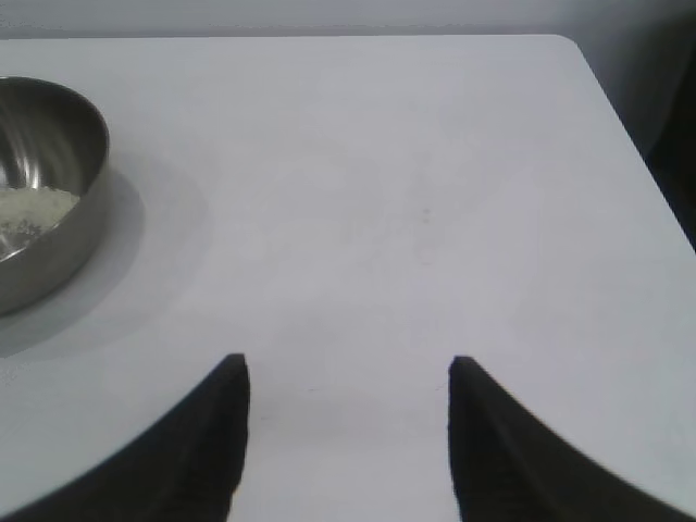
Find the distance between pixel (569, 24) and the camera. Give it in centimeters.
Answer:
Somewhere near 68.5 cm.
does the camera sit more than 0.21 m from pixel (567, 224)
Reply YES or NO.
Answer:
YES
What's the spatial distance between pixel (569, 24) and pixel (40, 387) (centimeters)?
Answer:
My estimate is 67.2 cm.
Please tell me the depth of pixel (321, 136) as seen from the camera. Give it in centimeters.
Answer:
It's 53.0 cm away.
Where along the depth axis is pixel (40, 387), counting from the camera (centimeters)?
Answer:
35.5 cm from the camera.
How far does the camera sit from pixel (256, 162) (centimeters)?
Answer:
Depth: 50.5 cm.
